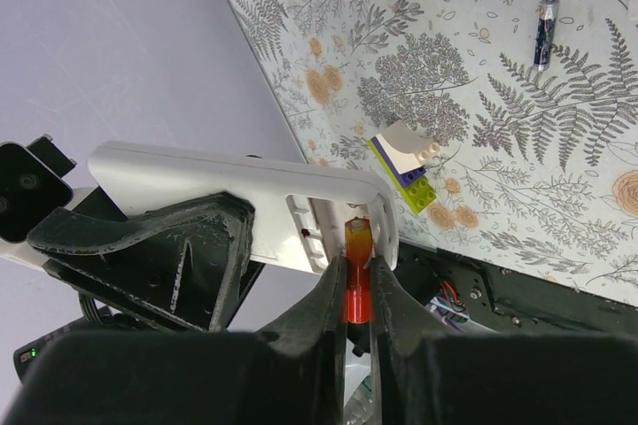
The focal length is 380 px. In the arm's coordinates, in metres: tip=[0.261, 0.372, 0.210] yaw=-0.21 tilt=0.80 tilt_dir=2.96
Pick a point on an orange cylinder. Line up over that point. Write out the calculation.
Orange cylinder: at (358, 306)
Where the gripper would land: (596, 67)
Offset right in the image ≈ 0.011 m (as if seen from straight overhead; perspective puts the point's pixel left of the landing spot)
Offset up in the image ≈ -0.007 m
Image right, in the arm's axes = (cos(yaw), sin(yaw)) = (cos(-0.21), sin(-0.21)) = (0.978, -0.208)
Image up, in the arm's axes = (-sin(yaw), cos(yaw)) = (0.208, 0.978)
Move = offset right × image right + offset up × image up = 0.011 × (0.978, -0.208) + (-0.007) × (0.208, 0.978) = (0.009, -0.009) m
Target = tip + move = (0.261, 0.372) + (0.009, -0.009) = (0.270, 0.363) m
Length of the move = √(0.009² + (-0.009)²) = 0.013 m
Lined up already (within 0.02 m)? 0.013 < 0.02, so yes
